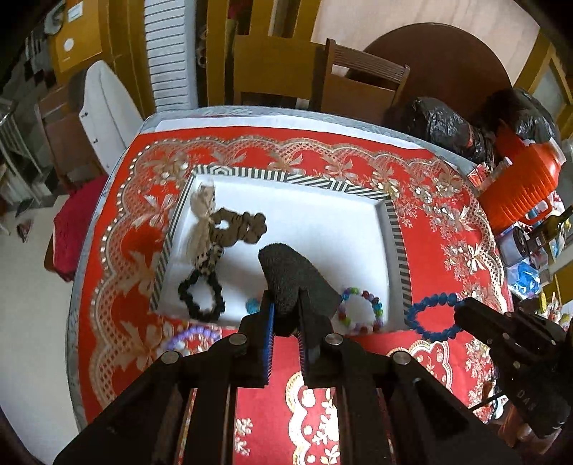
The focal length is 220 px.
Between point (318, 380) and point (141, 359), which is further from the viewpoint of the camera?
point (141, 359)

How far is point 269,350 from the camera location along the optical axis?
0.250ft

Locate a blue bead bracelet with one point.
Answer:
[432,317]

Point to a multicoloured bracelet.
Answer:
(362, 309)

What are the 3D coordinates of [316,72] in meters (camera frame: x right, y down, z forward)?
(0.121, -0.683, 0.701)

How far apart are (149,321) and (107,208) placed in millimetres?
219

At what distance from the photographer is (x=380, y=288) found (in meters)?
0.299

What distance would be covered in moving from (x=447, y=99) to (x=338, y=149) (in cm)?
79.9

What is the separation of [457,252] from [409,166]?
24.2 centimetres

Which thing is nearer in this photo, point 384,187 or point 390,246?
point 390,246

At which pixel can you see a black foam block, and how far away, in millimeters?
[294, 277], 124 millimeters

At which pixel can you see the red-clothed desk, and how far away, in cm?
(448,222), 40.4 cm

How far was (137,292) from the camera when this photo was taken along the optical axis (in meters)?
0.241

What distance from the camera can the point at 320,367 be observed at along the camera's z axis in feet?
0.226

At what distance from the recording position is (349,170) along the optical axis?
41.2 cm

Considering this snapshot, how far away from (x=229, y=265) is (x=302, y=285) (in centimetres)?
17.7

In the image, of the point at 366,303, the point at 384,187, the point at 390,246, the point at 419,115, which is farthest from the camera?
the point at 419,115

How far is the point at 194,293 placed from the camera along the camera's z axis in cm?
25.4

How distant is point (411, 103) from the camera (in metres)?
0.659

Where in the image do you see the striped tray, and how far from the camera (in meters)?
[287,178], 0.334 meters

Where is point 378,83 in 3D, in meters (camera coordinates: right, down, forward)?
(0.419, -0.722, 0.763)

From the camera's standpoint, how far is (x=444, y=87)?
2.030 feet
